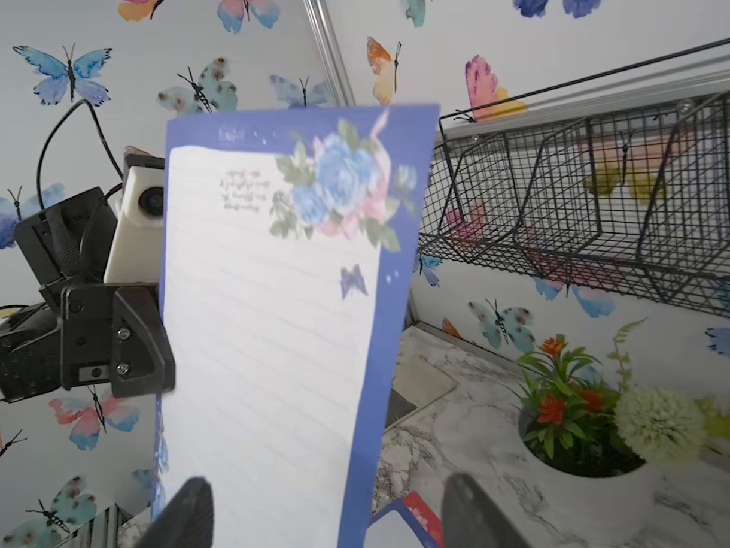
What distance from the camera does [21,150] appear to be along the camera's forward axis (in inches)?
22.87

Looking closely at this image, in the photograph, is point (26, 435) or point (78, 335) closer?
point (78, 335)

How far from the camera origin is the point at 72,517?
68.4 cm

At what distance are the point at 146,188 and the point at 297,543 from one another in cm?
18.5

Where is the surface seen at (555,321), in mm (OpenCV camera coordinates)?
(289, 68, 665)

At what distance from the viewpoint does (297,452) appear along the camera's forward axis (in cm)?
13.2

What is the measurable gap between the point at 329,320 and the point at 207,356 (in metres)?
0.077

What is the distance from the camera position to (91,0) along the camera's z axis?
0.606 metres

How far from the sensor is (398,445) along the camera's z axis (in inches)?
25.98

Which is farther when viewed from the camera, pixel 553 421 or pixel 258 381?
pixel 553 421

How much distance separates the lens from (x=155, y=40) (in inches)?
26.02

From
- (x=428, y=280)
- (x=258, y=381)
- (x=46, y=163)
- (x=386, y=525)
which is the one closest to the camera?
(x=258, y=381)

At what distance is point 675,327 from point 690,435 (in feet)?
0.620

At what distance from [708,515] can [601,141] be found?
38.3 centimetres

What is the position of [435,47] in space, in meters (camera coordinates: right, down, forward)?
(0.101, -0.312, 0.611)

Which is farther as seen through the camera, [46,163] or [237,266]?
[46,163]

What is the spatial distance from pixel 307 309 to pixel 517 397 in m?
0.634

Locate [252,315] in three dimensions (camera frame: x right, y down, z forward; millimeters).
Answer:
(-43, 15, 148)

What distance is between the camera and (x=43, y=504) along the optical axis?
0.654 meters

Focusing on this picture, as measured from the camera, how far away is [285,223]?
133 millimetres

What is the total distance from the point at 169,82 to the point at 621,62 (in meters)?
0.664

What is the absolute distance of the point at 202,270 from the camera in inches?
6.68

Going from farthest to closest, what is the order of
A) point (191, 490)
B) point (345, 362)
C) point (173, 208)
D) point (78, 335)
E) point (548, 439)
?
point (548, 439) → point (78, 335) → point (173, 208) → point (345, 362) → point (191, 490)
